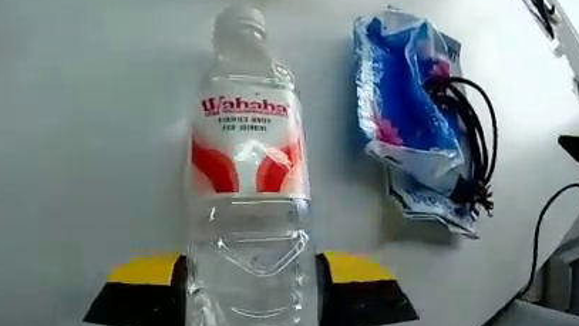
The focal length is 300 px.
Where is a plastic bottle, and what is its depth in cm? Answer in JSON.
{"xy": [251, 261], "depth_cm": 10.0}
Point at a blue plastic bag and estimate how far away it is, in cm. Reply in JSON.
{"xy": [400, 49], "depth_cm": 21.6}
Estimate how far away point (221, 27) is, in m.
0.148
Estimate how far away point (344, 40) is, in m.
0.245
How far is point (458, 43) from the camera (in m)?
0.265
